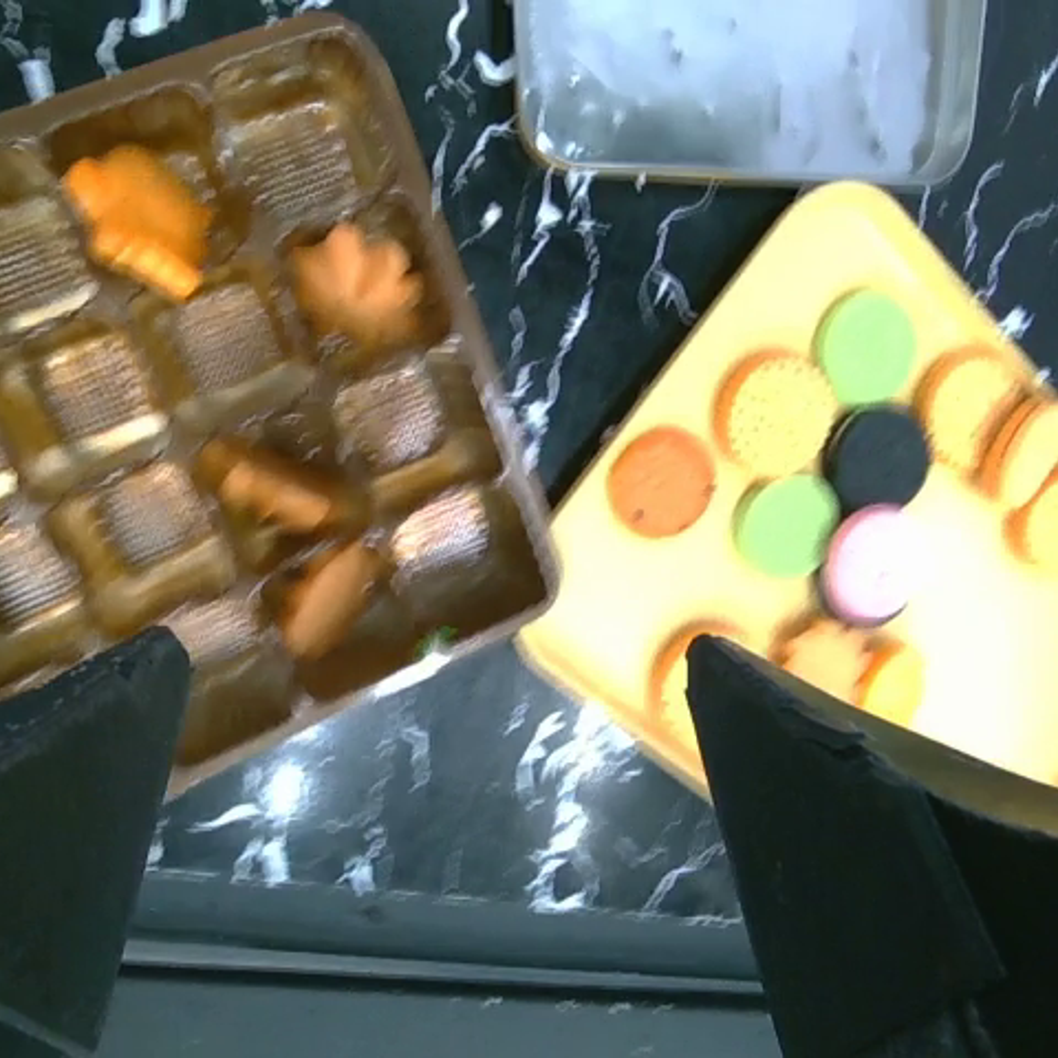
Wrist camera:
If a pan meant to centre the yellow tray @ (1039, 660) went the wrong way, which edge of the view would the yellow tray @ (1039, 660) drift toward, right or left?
right
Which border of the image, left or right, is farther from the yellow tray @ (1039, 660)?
left
